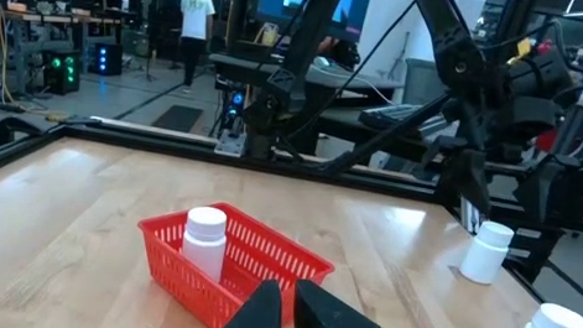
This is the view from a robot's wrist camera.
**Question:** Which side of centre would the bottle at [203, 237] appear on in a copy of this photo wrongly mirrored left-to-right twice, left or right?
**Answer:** left

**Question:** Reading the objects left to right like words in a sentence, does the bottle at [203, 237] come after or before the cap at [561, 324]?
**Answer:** before

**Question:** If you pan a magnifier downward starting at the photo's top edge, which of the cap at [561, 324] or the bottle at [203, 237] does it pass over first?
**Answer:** the bottle

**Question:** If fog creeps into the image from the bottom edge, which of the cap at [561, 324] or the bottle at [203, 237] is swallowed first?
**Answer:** the cap

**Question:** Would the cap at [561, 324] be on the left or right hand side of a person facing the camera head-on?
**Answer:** left

